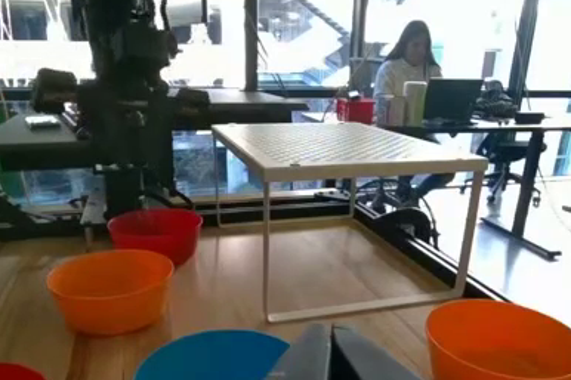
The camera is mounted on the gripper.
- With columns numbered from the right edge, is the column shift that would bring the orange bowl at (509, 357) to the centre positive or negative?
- positive
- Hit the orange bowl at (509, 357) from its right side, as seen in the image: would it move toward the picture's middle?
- yes
